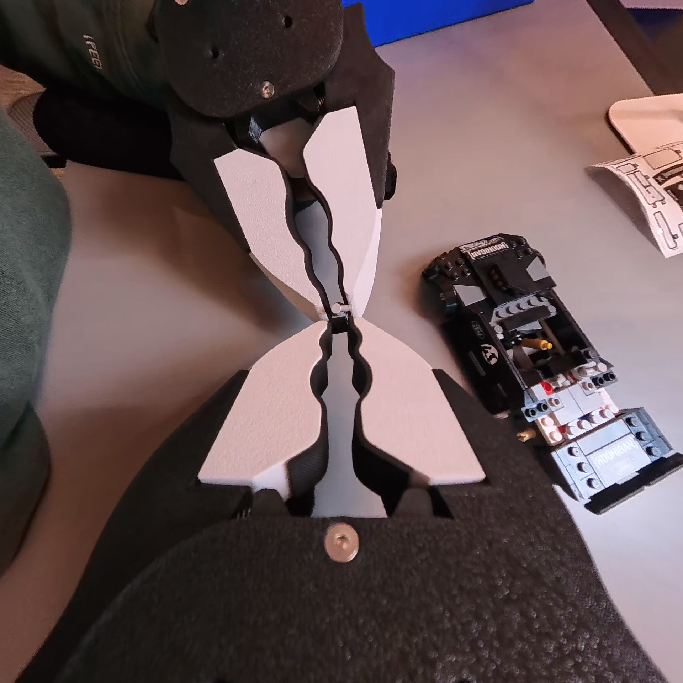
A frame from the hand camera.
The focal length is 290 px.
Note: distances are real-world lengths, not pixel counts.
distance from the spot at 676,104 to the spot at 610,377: 13.6 inches
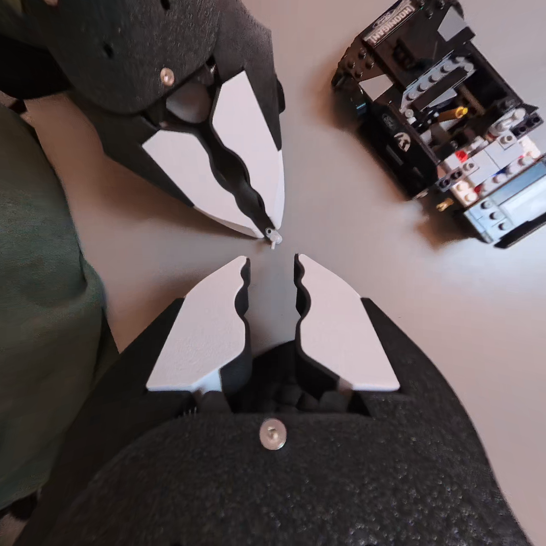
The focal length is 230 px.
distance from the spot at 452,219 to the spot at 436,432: 6.3 inches
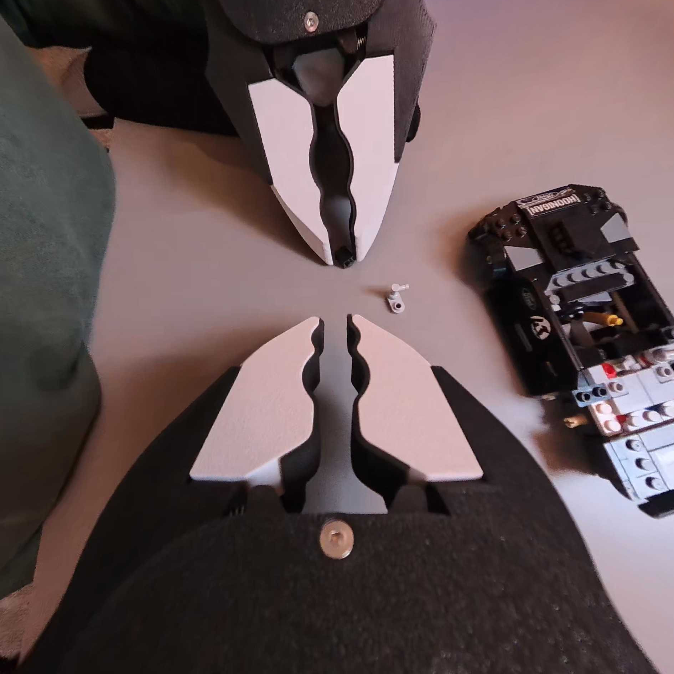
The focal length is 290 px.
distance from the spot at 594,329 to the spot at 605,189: 4.0 inches
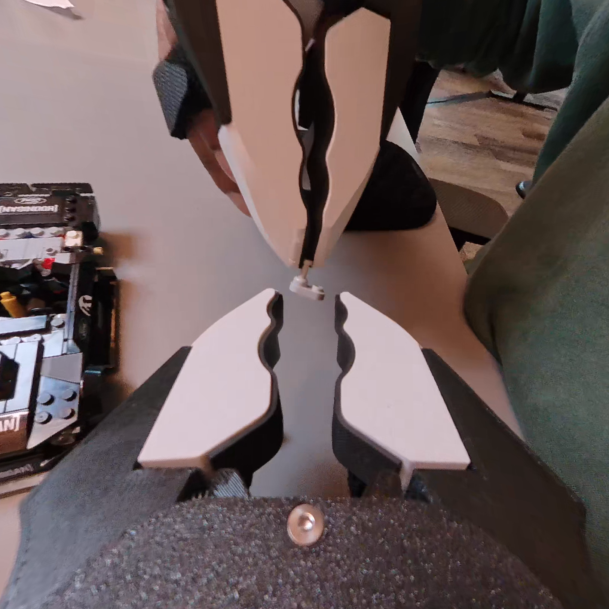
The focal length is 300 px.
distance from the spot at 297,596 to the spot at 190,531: 0.7 inches
